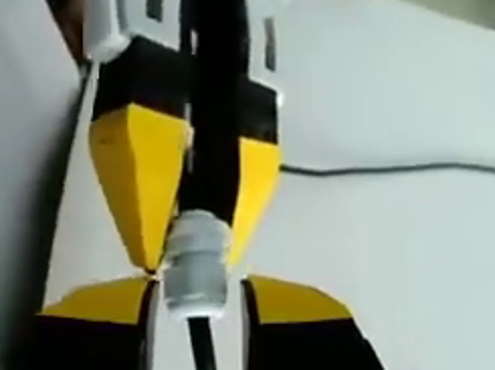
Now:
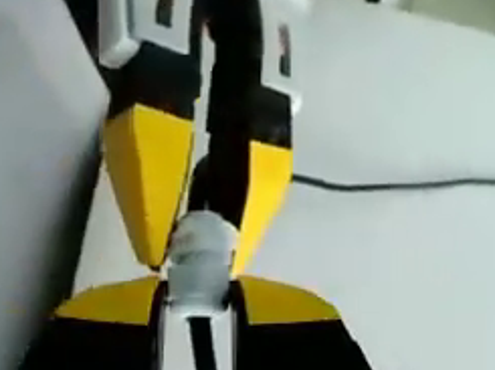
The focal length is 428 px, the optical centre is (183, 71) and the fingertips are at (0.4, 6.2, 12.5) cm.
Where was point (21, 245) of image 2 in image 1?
out of view
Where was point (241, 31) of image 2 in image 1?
[228, 24]
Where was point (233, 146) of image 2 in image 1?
[222, 143]
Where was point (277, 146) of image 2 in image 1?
[265, 142]
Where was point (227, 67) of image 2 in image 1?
[213, 61]
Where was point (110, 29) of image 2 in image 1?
[99, 21]
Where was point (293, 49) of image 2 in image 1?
[278, 42]
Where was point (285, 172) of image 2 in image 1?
[273, 168]
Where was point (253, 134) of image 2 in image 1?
[241, 130]
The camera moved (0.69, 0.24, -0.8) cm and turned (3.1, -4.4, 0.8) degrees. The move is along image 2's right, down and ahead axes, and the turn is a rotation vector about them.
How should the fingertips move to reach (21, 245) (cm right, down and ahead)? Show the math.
In image 1: out of view, so can't triangulate
Depth ≈ 27.6 cm
Right of the camera ≈ -11.7 cm
Down from the camera ≈ 12.6 cm
From the fingertips = (right, down, depth) - fingertips = (-11.7, 12.6, 27.6) - (0.4, 6.2, 12.5) = (-12.1, 6.4, 15.1) cm
Between the fingers? no
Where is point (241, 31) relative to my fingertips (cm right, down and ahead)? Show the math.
In image 1: (228, 24)
Lens distortion: small
Corrected for the turn = (228, 24) rotated by (-3.1, 4.4, -0.8) degrees = (261, 46)
Disparity in x = 261 - 241 = 20 px
Pixels from centre = 261 - 183 = 78 px
Depth = (focal length × move right - pixels from centre × move ahead) / disparity = (428 × 0.69 - 78 × (-0.8)) / 20 = (295.32 - (-62.4)) / 20 = 357.72 / 20 = 17.9 cm
Right of the camera = (x - centre x) × depth / focal length = (241 - 183) × 17.9 / 428 = 2.4 cm
Down from the camera = (y - centre y) × depth / focal length = (31 - 71) × 17.9 / 428 = -1.7 cm
From the fingertips = (right, down, depth) - fingertips = (2.4, -1.7, 17.9) - (0.4, 6.2, 12.5) = (2.0, -7.9, 5.4) cm
Between the fingers? no
